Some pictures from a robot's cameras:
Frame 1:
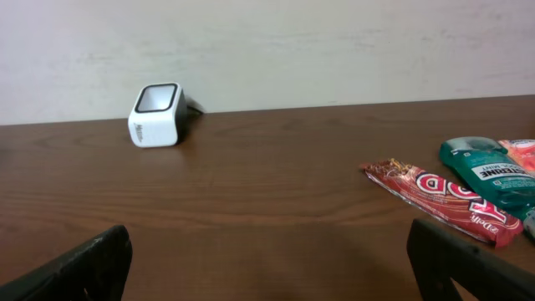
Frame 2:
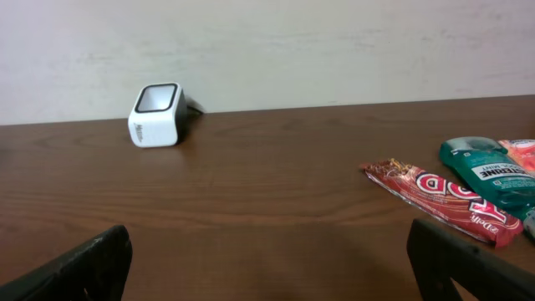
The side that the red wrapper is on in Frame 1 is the right.
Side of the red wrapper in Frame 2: right.
